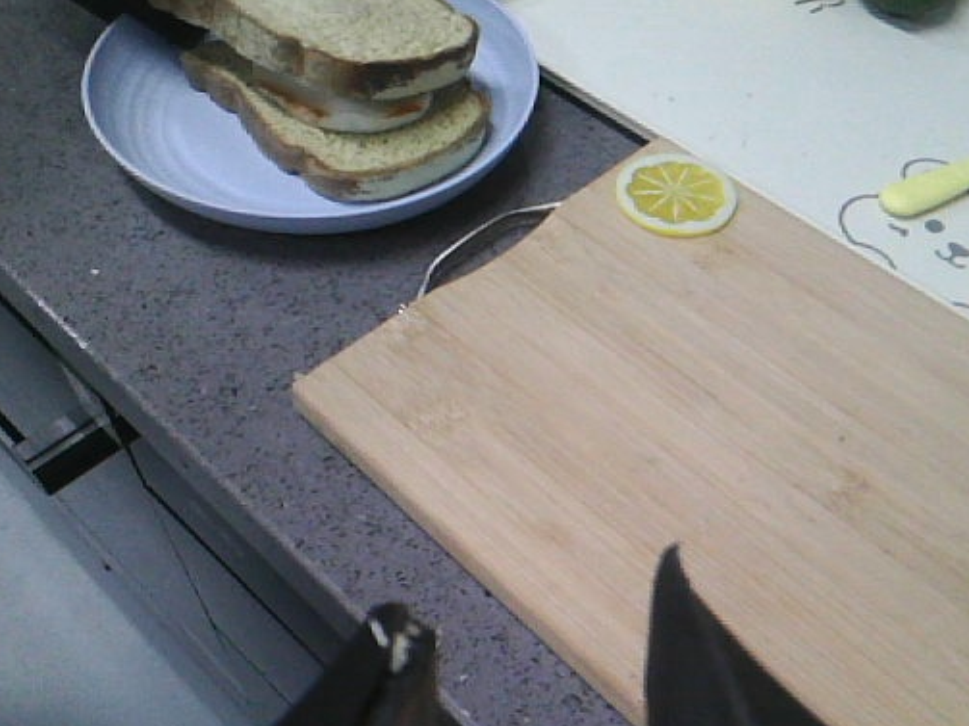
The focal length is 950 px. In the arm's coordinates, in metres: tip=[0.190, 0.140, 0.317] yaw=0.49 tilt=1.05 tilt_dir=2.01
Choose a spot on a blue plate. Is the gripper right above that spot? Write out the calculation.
Blue plate: pixel (187, 149)
Going straight down, the gripper lands: below the image
Offset right in the image ≈ -0.158 m
Offset up in the image ≈ 0.358 m
Image right, in the arm's axes = (cos(yaw), sin(yaw)) = (cos(0.49), sin(0.49)) = (0.882, 0.471)
Image up, in the arm's axes = (-sin(yaw), cos(yaw)) = (-0.471, 0.882)
Move = offset right × image right + offset up × image up = -0.158 × (0.882, 0.471) + 0.358 × (-0.471, 0.882) = (-0.308, 0.241) m
Target = tip + move = (0.190, 0.140) + (-0.308, 0.241) = (-0.118, 0.381) m
Length of the move = √((-0.308)² + 0.241²) = 0.391 m
Lined up (within 0.02 m)? 0.391 ≥ 0.02, so no
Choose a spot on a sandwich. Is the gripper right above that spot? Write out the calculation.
Sandwich: pixel (341, 64)
Going straight down, the gripper lands: below the image
Offset right in the image ≈ -0.073 m
Offset up in the image ≈ 0.338 m
Image right, in the arm's axes = (cos(yaw), sin(yaw)) = (cos(0.49), sin(0.49)) = (0.882, 0.471)
Image up, in the arm's axes = (-sin(yaw), cos(yaw)) = (-0.471, 0.882)
Move = offset right × image right + offset up × image up = -0.073 × (0.882, 0.471) + 0.338 × (-0.471, 0.882) = (-0.224, 0.264) m
Target = tip + move = (0.190, 0.140) + (-0.224, 0.264) = (-0.034, 0.404) m
Length of the move = √((-0.224)² + 0.264²) = 0.346 m
Lined up (within 0.02 m)? 0.346 ≥ 0.02, so no
